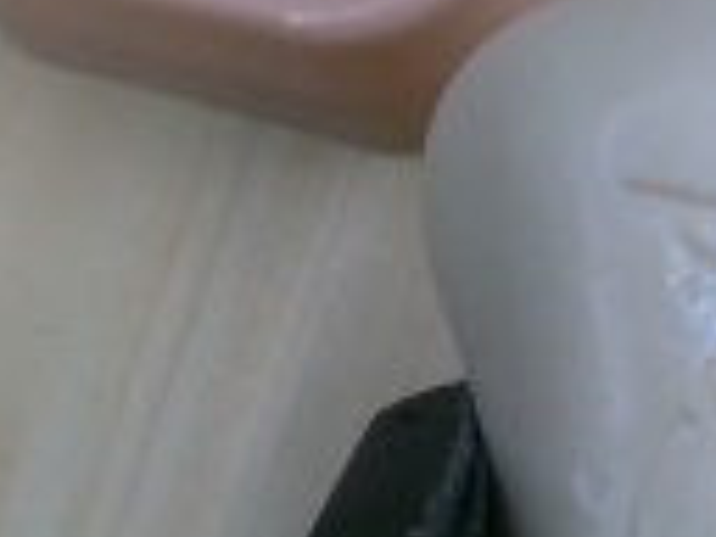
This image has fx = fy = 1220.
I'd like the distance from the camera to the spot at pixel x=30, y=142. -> 7.4 inches
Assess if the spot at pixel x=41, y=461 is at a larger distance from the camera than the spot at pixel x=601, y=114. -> yes
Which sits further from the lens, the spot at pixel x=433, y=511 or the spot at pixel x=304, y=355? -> the spot at pixel x=304, y=355
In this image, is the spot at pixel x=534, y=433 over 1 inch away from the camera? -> yes
